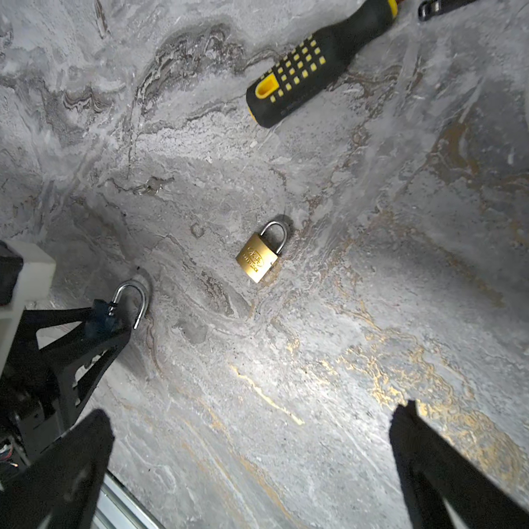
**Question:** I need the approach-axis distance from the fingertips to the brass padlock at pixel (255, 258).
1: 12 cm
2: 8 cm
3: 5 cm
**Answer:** 1

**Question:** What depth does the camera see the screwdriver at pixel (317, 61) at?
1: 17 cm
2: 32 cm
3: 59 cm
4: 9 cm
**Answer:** 1

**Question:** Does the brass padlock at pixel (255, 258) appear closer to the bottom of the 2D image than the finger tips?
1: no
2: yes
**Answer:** 1

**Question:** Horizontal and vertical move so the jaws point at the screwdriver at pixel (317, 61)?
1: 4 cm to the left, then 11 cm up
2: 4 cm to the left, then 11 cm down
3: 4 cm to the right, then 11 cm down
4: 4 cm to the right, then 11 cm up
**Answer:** 4

